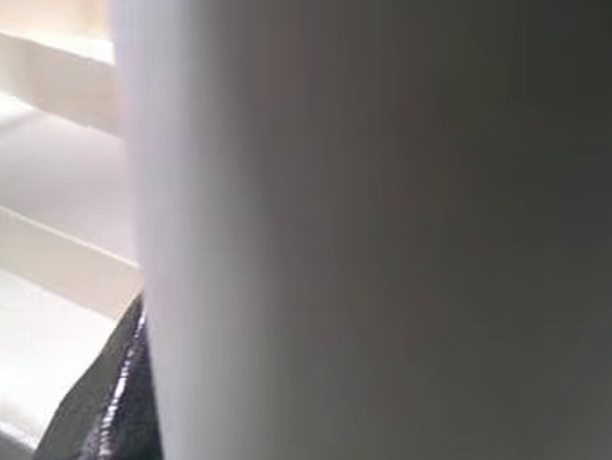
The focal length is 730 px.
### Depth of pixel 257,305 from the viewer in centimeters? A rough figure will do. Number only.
6

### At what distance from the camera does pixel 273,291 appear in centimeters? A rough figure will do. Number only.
6

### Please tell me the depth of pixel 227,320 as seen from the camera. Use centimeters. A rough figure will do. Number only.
6

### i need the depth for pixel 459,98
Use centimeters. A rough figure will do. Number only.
5

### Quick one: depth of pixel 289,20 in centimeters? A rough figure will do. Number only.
5

